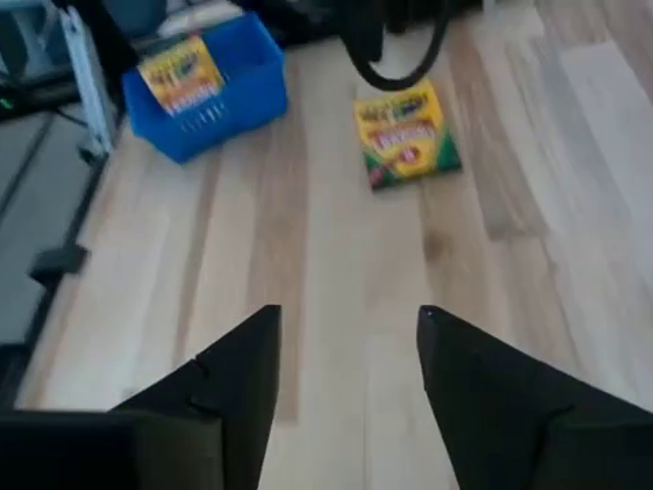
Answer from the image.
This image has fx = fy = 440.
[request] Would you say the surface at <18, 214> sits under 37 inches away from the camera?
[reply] No.
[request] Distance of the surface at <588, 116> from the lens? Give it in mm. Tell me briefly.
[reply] The camera sees the surface at <588, 116> at a depth of 344 millimeters.
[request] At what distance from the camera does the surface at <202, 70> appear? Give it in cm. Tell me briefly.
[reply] Measured from the camera, the surface at <202, 70> is 43 centimeters away.
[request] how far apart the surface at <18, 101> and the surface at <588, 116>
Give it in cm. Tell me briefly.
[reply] The real-world distance between the surface at <18, 101> and the surface at <588, 116> is approximately 67 centimeters.
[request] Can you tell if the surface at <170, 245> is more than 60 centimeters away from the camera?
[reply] No.
